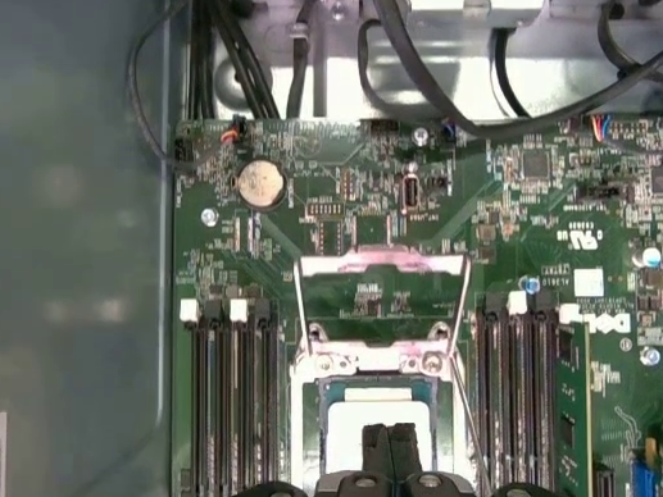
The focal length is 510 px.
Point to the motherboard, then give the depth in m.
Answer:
(567,228), 0.223 m

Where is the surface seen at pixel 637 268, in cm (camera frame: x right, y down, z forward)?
(13.8, 0.9, 22.1)

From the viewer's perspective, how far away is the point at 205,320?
0.219 meters

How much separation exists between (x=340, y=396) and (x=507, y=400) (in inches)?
2.87

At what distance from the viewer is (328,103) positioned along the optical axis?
0.806 ft

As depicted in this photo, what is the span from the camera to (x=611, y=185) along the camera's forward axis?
0.729 feet

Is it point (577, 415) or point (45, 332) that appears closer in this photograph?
point (45, 332)

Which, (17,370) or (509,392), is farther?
(509,392)

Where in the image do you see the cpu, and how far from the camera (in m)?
(387,401), 0.218 m

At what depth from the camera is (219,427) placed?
8.91 inches

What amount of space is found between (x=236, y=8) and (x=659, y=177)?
21.5 cm

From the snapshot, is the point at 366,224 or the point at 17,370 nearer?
the point at 17,370

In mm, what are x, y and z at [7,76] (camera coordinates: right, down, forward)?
(-82, -44, 131)

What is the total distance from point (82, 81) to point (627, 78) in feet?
0.692

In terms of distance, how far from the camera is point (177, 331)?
0.230 meters

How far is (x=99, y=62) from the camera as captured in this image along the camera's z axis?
0.572 feet

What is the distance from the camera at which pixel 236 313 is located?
212mm

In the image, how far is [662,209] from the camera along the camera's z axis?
22.1cm

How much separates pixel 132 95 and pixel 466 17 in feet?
0.405
